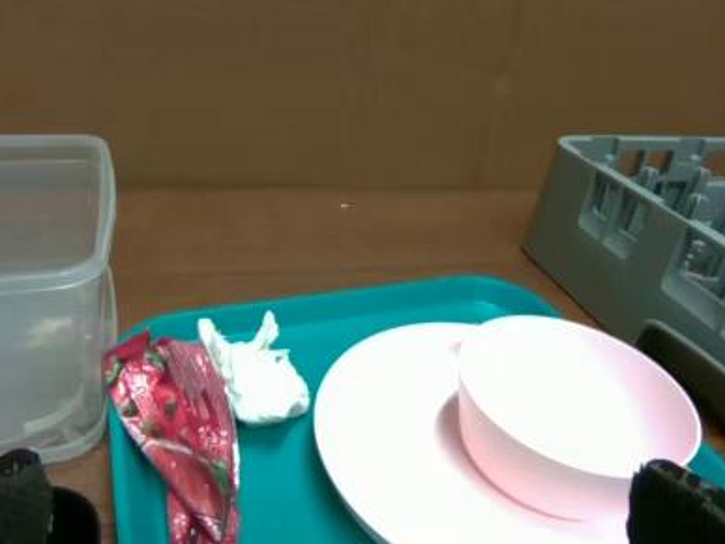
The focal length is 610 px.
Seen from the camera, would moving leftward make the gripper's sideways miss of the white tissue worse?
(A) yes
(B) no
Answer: B
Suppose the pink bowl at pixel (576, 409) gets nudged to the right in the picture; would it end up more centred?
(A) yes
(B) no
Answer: B
